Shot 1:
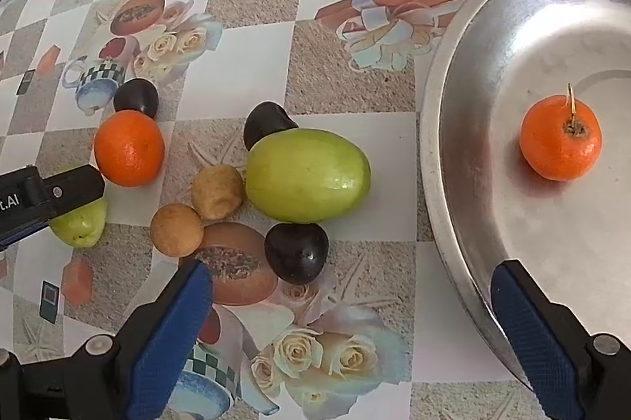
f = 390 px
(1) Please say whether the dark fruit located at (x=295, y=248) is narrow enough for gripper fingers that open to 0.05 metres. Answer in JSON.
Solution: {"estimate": true}
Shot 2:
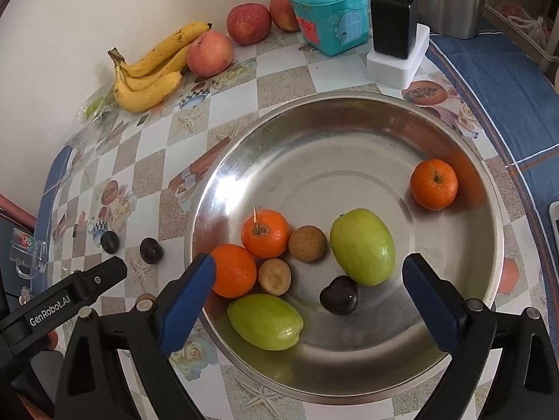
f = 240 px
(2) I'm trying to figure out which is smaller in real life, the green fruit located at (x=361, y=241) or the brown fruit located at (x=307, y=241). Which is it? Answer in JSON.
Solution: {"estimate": "brown fruit"}
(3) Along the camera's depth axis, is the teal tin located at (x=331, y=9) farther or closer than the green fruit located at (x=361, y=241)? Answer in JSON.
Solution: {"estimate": "farther"}
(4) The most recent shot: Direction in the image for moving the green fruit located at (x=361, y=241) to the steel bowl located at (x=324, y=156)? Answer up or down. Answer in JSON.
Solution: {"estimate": "up"}
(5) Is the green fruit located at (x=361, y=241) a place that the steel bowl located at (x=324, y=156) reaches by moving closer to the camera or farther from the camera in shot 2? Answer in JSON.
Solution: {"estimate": "closer"}
